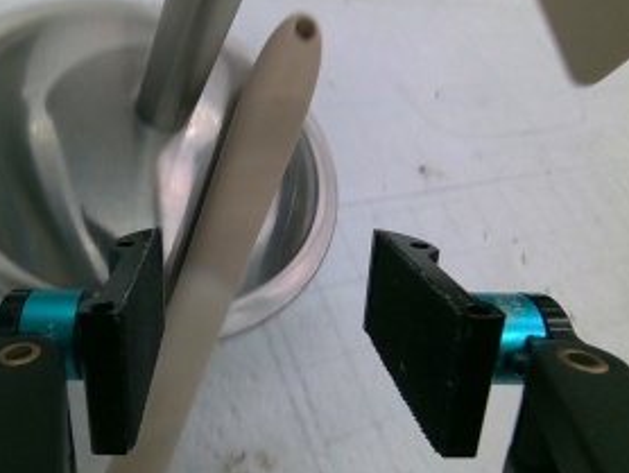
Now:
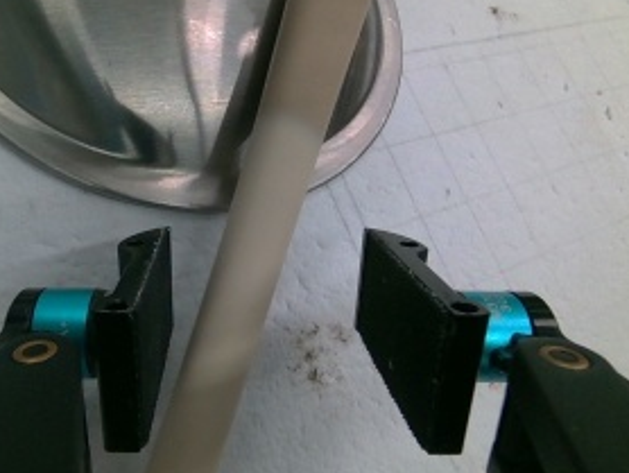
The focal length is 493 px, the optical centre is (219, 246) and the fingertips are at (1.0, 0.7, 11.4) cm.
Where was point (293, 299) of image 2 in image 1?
[225, 426]
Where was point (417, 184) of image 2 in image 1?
[345, 323]
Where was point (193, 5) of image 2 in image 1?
[160, 171]
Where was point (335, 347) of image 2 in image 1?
out of view
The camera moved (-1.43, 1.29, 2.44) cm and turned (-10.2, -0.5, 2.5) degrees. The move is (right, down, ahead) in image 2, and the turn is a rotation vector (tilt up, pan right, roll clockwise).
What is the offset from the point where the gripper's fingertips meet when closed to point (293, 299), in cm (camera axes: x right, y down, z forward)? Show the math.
Same point in image 1: (225, 426)
Lens distortion: small
Corrected for the turn = (225, 426) rotated by (10.2, 0.5, -2.5) degrees = (235, 331)
Parallax in x = 235 - 293 = -58 px
Pixels from centre = 235 - 219 = 16 px
Depth = (focal length * move right - pixels from centre * move ahead) / parallax = (493 * (-1.43) - 16 * 2.44) / (-58) = (-704.99 - 39.04) / (-58) = -744.03 / (-58) = 12.8 cm
Right of the camera = (x - centre x) * depth / focal length = (293 - 219) * 12.8 / 493 = 1.9 cm
Down from the camera = (y - centre y) * depth / focal length = (299 - 246) * 12.8 / 493 = 1.4 cm
Offset = (right, down, depth) - fingertips = (1.9, 1.4, 12.8) - (1.0, 0.7, 11.4) = (0.9, 0.7, 1.4) cm
Between the fingers? maybe
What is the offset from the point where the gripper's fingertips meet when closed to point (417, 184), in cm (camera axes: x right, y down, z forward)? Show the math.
Same point in image 1: (345, 323)
Lens distortion: small
Corrected for the turn = (345, 323) rotated by (10.2, 0.5, -2.5) degrees = (350, 229)
Parallax in x = 350 - 417 = -67 px
Pixels from centre = 350 - 219 = 131 px
Depth = (focal length * move right - pixels from centre * move ahead) / parallax = (493 * (-1.43) - 131 * 2.44) / (-67) = (-704.99 - 319.64) / (-67) = -1024.63 / (-67) = 15.3 cm
Right of the camera = (x - centre x) * depth / focal length = (417 - 219) * 15.3 / 493 = 6.1 cm
Down from the camera = (y - centre y) * depth / focal length = (184 - 246) * 15.3 / 493 = -1.9 cm
Offset = (right, down, depth) - fingertips = (6.1, -1.9, 15.3) - (1.0, 0.7, 11.4) = (5.1, -2.6, 3.9) cm
Between the fingers? no
